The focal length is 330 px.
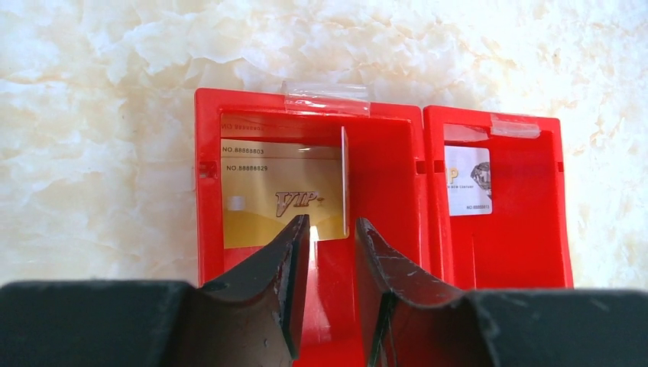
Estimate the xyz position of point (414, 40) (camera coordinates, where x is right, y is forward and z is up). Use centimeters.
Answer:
(7.4, 28.6, 12.4)

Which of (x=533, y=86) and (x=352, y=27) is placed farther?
(x=533, y=86)

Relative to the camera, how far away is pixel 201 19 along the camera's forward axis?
8.58 inches

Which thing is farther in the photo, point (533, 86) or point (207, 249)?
point (533, 86)

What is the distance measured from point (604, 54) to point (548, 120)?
277 mm

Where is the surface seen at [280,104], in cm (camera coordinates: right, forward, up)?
(-2.3, 15.4, 3.7)

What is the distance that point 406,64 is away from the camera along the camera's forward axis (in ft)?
0.922

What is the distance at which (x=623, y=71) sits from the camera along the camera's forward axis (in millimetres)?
411

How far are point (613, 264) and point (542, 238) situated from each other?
0.231 m

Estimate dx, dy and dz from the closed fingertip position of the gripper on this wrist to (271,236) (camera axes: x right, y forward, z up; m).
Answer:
(-0.036, 0.059, -0.014)

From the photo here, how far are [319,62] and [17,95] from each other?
7.20 inches

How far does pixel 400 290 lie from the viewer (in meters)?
0.069

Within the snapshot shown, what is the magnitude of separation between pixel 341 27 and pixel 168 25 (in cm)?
12.4

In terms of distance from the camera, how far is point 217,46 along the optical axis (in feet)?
0.725

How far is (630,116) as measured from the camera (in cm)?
41.1

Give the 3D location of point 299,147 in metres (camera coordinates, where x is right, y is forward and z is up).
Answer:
(-0.020, 0.219, 0.024)

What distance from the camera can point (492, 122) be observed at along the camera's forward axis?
20.2 cm

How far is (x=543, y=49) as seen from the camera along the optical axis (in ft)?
1.160

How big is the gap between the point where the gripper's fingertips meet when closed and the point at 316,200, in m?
0.072

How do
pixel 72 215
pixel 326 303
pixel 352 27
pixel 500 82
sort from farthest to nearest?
pixel 500 82, pixel 352 27, pixel 326 303, pixel 72 215

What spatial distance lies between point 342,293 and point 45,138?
20.7 cm

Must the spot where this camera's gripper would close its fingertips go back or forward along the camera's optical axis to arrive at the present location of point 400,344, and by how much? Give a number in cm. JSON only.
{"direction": "back", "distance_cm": 9.4}

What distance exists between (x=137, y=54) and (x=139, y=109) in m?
0.034

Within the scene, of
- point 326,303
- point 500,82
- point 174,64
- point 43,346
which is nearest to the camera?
point 43,346

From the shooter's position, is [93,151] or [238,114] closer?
[238,114]

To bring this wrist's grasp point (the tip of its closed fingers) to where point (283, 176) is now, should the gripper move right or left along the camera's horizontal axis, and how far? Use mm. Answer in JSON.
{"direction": "left", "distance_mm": 29}

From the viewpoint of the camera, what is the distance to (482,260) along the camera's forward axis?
28.4cm
